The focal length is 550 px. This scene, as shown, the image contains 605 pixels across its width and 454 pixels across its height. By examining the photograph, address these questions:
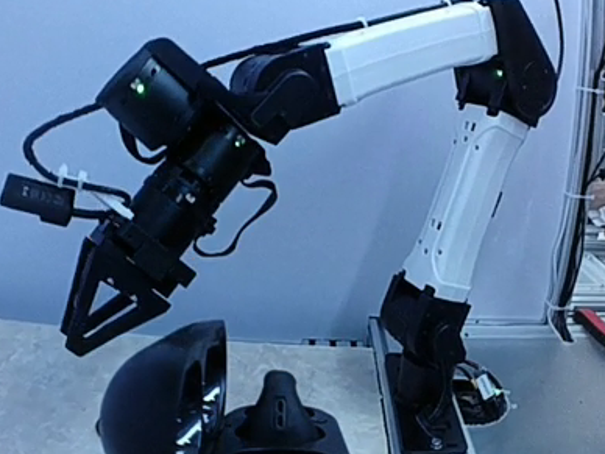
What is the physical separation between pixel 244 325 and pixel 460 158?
446mm

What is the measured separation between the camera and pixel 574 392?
2.029ft

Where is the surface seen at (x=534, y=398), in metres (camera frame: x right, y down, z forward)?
(0.284, 0.206, 0.610)

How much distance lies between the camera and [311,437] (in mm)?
87

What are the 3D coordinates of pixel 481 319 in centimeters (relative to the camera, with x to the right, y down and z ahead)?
(27.7, 14.1, 81.6)

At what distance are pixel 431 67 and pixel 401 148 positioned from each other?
0.292 meters

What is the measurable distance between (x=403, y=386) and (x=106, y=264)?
14.52 inches

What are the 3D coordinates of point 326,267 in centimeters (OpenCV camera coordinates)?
(3.5, 5.9, 79.9)

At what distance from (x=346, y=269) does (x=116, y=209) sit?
468 mm

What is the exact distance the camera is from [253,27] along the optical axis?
70.0 cm

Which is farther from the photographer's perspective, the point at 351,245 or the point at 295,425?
the point at 351,245

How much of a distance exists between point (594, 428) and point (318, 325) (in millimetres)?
428

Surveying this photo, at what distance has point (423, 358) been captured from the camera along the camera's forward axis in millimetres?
572

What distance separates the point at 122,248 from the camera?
372mm

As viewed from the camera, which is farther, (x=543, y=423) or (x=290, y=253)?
(x=290, y=253)

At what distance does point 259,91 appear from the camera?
1.278ft

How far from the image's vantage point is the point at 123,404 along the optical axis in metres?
0.075

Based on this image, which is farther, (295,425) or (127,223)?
(127,223)

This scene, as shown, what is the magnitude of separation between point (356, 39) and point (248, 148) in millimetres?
126

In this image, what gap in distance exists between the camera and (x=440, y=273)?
1.725 ft

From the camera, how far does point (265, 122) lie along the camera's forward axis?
39.3 cm

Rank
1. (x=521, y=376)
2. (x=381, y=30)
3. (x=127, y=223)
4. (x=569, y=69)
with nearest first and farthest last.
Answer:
(x=127, y=223)
(x=381, y=30)
(x=521, y=376)
(x=569, y=69)

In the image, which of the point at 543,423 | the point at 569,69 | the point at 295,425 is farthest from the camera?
the point at 569,69
